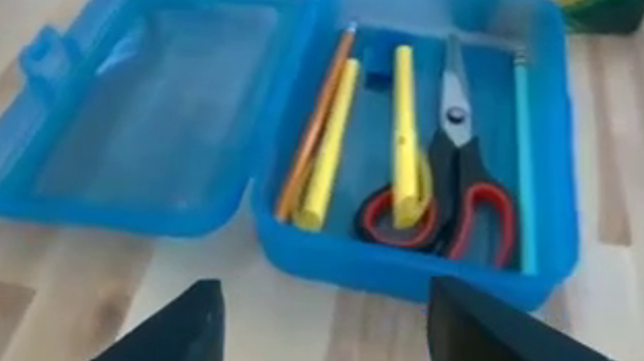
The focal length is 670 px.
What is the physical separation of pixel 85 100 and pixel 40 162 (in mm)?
53

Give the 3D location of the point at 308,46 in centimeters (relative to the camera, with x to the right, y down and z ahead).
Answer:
(-0.9, -7.8, 39.3)

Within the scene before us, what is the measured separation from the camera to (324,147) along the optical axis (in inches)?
14.06

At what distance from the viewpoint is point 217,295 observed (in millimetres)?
99

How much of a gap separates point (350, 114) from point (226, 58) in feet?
0.29

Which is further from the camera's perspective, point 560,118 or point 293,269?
point 560,118

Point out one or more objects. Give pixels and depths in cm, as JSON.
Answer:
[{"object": "red-handled scissors", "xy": [442, 196], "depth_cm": 34.1}]

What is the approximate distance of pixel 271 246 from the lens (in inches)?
11.69

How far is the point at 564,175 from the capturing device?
0.33 metres

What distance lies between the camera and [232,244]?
0.32 m

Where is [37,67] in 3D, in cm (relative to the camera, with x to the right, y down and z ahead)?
(-16.3, -6.5, 37.1)

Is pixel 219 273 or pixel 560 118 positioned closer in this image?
pixel 219 273

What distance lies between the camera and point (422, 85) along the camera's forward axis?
0.41 meters

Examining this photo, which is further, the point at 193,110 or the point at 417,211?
the point at 193,110

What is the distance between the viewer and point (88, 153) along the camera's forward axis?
1.161ft

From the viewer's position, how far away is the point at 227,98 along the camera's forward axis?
0.39 meters

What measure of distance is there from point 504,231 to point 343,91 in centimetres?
12.1

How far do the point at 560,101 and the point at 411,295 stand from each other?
0.14 meters
